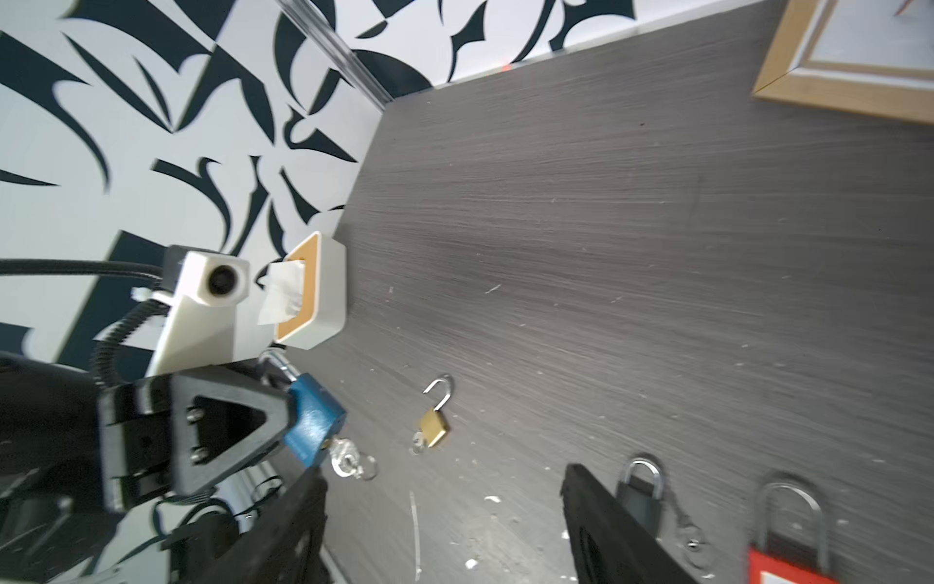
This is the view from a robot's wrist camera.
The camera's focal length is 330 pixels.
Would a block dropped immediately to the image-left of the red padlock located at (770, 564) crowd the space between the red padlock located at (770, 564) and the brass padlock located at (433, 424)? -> yes
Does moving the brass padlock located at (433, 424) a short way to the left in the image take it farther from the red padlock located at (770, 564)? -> yes
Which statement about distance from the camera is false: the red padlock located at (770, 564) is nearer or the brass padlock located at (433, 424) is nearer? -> the brass padlock is nearer
